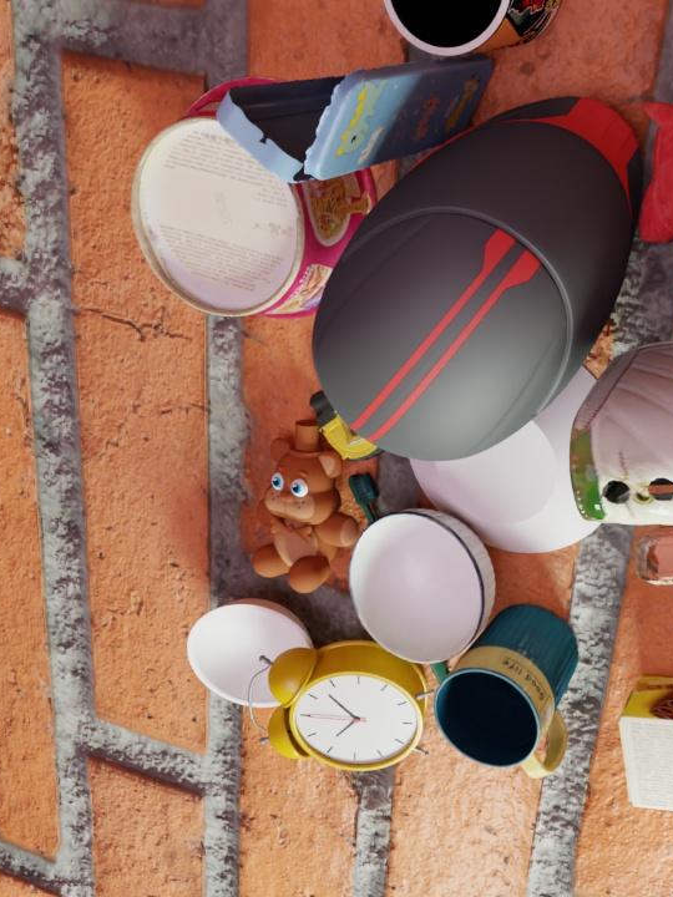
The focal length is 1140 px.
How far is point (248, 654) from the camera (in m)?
0.957
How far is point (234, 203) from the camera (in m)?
0.776
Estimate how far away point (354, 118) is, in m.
0.644
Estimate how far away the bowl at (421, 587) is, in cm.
87.6
